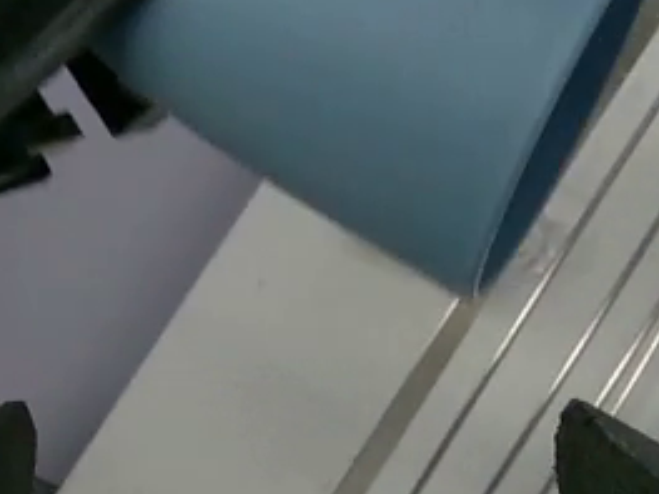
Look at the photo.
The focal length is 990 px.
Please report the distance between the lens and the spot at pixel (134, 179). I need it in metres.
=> 0.772 metres
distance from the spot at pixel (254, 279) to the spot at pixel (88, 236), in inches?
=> 5.7 inches
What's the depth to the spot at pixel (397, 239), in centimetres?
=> 16.5 centimetres
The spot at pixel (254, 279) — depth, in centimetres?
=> 71.4 centimetres
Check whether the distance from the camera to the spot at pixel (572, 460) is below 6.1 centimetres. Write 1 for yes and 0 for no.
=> 0
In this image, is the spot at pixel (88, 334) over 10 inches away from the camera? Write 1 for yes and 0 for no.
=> 1
